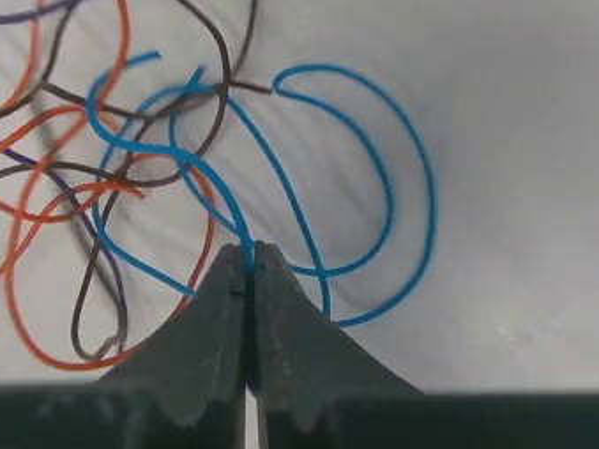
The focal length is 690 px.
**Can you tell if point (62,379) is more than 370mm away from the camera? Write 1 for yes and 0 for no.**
0

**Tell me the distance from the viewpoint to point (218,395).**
Close to 74mm.

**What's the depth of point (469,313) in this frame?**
Close to 183mm.

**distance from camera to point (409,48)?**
Depth: 179mm.

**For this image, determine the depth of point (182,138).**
Maybe 191mm.

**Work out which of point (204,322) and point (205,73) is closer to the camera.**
Point (204,322) sits closer.

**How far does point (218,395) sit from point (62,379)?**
About 149mm.

